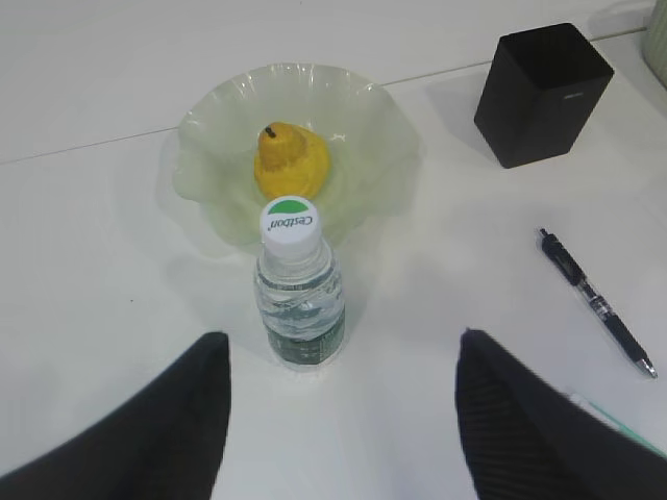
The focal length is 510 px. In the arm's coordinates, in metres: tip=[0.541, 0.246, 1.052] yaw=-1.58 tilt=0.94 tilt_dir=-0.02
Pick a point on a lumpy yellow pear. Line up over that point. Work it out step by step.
Lumpy yellow pear: pixel (293, 164)
Where the gripper would land: (328, 496)
Offset right in the picture ≈ -0.035 m
Offset up in the picture ≈ 0.245 m
Picture right, in the arm's axes = (cos(yaw), sin(yaw)) = (cos(-1.58), sin(-1.58)) = (-0.009, -1.000)
Picture up, in the arm's axes = (-sin(yaw), cos(yaw)) = (1.000, -0.009)
Move = offset right * picture right + offset up * picture up = -0.035 * (-0.009, -1.000) + 0.245 * (1.000, -0.009) = (0.245, 0.033) m
New position = tip + move = (0.541, 0.246) + (0.245, 0.033) = (0.786, 0.279) m
Length of the move = sqrt(0.245^2 + 0.033^2) = 0.247 m
Already lined up (within 0.02 m)? 0.247 >= 0.02, so no
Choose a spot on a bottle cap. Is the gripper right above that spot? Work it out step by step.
Bottle cap: pixel (290, 226)
Where the gripper would land: (328, 496)
Offset right in the picture ≈ -0.024 m
Offset up in the picture ≈ 0.106 m
Picture right, in the arm's axes = (cos(yaw), sin(yaw)) = (cos(-1.58), sin(-1.58)) = (-0.009, -1.000)
Picture up, in the arm's axes = (-sin(yaw), cos(yaw)) = (1.000, -0.009)
Move = offset right * picture right + offset up * picture up = -0.024 * (-0.009, -1.000) + 0.106 * (1.000, -0.009) = (0.106, 0.023) m
New position = tip + move = (0.541, 0.246) + (0.106, 0.023) = (0.647, 0.269) m
Length of the move = sqrt(0.106^2 + 0.023^2) = 0.108 m
Lined up (within 0.02 m)? 0.108 >= 0.02, so no
